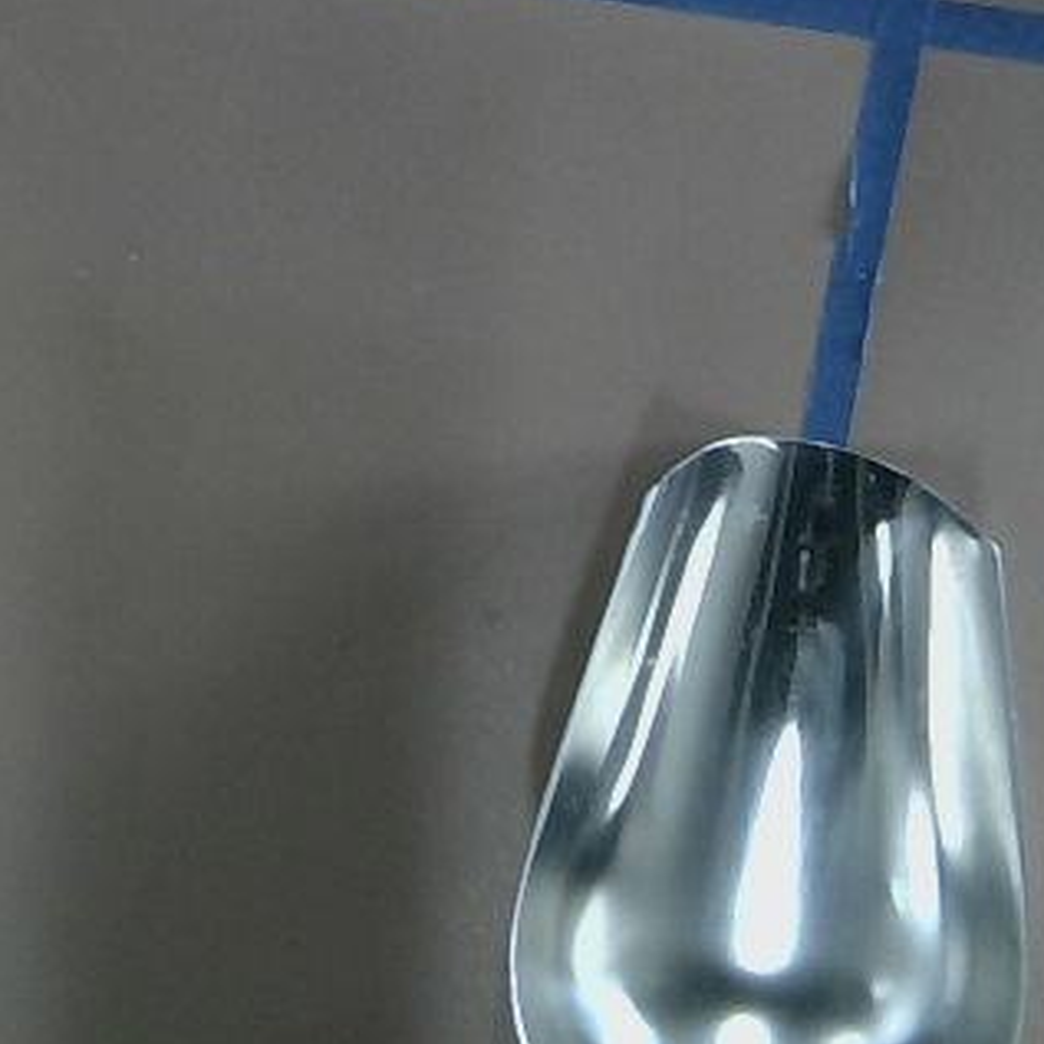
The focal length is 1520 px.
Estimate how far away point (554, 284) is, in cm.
32.2
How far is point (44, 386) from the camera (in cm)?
33.4
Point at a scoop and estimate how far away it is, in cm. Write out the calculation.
Pixel: (765, 960)
Endpoints: (541, 810), (1016, 810)
Apparent span = 1016 - 541 = 475 px
True span ≈ 9.3 cm
Distance = focal length * true span / apparent span = 1520 * 9.3 / 475 = 29.8 cm
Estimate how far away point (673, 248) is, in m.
0.319
